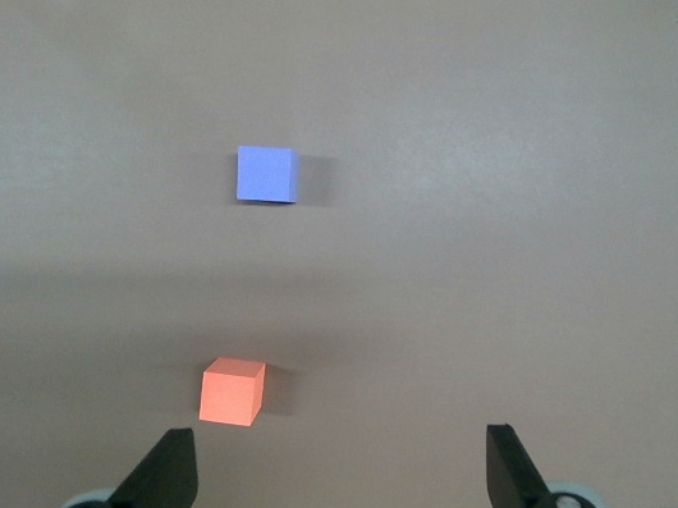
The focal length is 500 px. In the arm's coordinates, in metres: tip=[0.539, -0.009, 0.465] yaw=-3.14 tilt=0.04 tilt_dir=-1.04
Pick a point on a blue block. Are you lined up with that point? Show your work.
Blue block: pixel (266, 169)
Where the gripper would land: (369, 272)
Offset right in the picture ≈ -0.112 m
Offset up in the picture ≈ 0.123 m
Picture right, in the arm's axes = (cos(yaw), sin(yaw)) = (cos(-3.14), sin(-3.14)) = (-1.000, -0.002)
Picture up, in the arm's axes = (-sin(yaw), cos(yaw)) = (0.002, -1.000)
Move = offset right · picture right + offset up · picture up = -0.112 · (-1.000, -0.002) + 0.123 · (0.002, -1.000) = (0.112, -0.123) m
New position = tip + move = (0.539, -0.009) + (0.112, -0.123) = (0.651, -0.132) m
Length of the move = √(0.112² + (-0.123)²) = 0.166 m
Lined up (within 0.02 m)? 0.166 ≥ 0.02, so no
